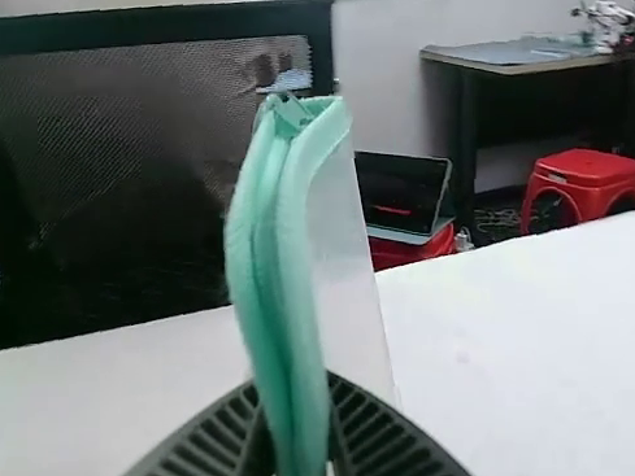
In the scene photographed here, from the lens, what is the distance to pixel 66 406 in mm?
383

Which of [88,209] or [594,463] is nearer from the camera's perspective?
[594,463]

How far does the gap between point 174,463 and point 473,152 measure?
218.7 centimetres

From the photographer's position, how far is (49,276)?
0.758 meters

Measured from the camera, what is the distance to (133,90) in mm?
667

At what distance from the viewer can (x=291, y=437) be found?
4.45 inches

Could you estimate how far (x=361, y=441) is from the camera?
0.339 ft

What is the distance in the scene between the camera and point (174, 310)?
0.755 meters

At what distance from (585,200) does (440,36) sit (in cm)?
89.9

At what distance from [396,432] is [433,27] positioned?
2.376 m

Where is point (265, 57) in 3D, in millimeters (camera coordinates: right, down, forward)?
(-59, -206, 682)

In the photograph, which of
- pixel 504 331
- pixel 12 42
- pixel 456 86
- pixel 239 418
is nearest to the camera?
pixel 239 418

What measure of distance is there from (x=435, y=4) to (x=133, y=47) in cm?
186.7

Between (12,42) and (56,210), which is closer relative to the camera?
(12,42)

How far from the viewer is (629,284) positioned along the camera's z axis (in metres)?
0.480

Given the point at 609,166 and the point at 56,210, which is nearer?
the point at 56,210

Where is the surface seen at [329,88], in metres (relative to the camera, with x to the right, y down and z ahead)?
(0.013, -0.167, 0.666)

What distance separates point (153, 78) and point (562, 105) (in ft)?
6.249

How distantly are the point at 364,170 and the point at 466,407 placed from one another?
3.735 ft

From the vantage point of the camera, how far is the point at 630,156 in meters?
2.112

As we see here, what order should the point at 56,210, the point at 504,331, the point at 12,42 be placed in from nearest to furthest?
the point at 504,331
the point at 12,42
the point at 56,210

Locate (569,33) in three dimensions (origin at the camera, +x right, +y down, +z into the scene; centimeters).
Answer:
(102.6, -83.4, 242.0)

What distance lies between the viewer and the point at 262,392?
4.46 inches
